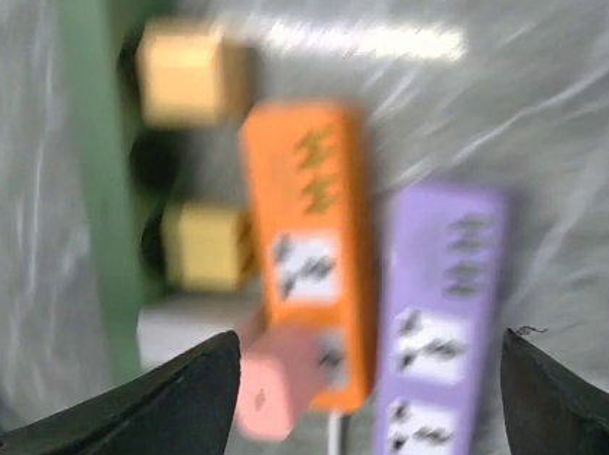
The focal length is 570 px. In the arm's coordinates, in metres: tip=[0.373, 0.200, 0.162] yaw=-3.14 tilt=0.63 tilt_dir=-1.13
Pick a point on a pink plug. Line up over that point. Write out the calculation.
Pink plug: pixel (281, 369)
Where the gripper would land: (455, 238)
Offset right in the image ~ -0.068 m
Offset up in the image ~ -0.056 m
Image right, in the arm's axes = (cos(yaw), sin(yaw)) = (cos(-3.14), sin(-3.14)) = (-1.000, -0.002)
Image up, in the arm's axes = (-sin(yaw), cos(yaw)) = (0.002, -1.000)
Move = offset right * image right + offset up * image up = -0.068 * (-1.000, -0.002) + (-0.056) * (0.002, -1.000) = (0.068, 0.056) m
Goal = tip + move = (0.373, 0.200) + (0.068, 0.056) = (0.441, 0.256) m
Distance to move = sqrt(0.068**2 + 0.056**2) = 0.088 m
Lined up already (within 0.02 m)? 0.088 >= 0.02, so no
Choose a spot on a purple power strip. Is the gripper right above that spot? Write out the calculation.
Purple power strip: pixel (444, 239)
Where the gripper would land: (455, 238)
Offset right in the image ~ -0.005 m
Offset up in the image ~ -0.001 m
Image right, in the arm's axes = (cos(yaw), sin(yaw)) = (cos(-3.14), sin(-3.14)) = (-1.000, -0.002)
Image up, in the arm's axes = (-sin(yaw), cos(yaw)) = (0.002, -1.000)
Move = offset right * image right + offset up * image up = -0.005 * (-1.000, -0.002) + (-0.001) * (0.002, -1.000) = (0.005, 0.001) m
Goal = tip + move = (0.373, 0.200) + (0.005, 0.001) = (0.378, 0.201) m
Distance to move = sqrt(0.005**2 + 0.001**2) = 0.005 m
Lined up (within 0.02 m)? 0.005 < 0.02, so yes
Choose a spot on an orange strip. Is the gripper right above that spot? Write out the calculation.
Orange strip: pixel (300, 148)
Where the gripper would land: (455, 238)
Offset right in the image ~ -0.074 m
Offset up in the image ~ 0.038 m
Image right, in the arm's axes = (cos(yaw), sin(yaw)) = (cos(-3.14), sin(-3.14)) = (-1.000, -0.002)
Image up, in the arm's axes = (-sin(yaw), cos(yaw)) = (0.002, -1.000)
Move = offset right * image right + offset up * image up = -0.074 * (-1.000, -0.002) + 0.038 * (0.002, -1.000) = (0.074, -0.038) m
Goal = tip + move = (0.373, 0.200) + (0.074, -0.038) = (0.447, 0.162) m
Distance to move = sqrt(0.074**2 + (-0.038)**2) = 0.083 m
Lined up (within 0.02 m)? 0.083 >= 0.02, so no
